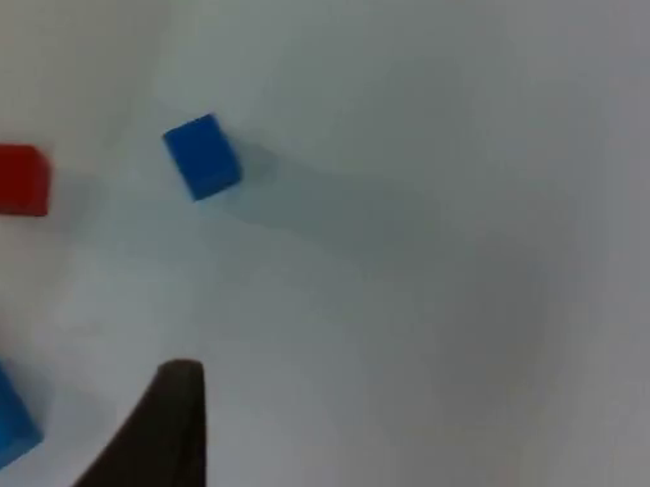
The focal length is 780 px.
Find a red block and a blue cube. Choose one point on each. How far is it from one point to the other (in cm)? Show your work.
Red block: at (13, 173), depth ≈ 37.8 cm
Blue cube: at (201, 150), depth ≈ 38.1 cm
Offset in the image plane ≈ 9.1 cm
Depth offset = 38.1 − 37.8 = 0.3 cm
Straight-line distance = √(offset in the image plane² + depth offset²) = √(9.1² + 0.3²) = 9.1 cm
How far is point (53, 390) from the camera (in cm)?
37.2
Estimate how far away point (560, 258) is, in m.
0.387
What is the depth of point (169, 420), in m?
0.094
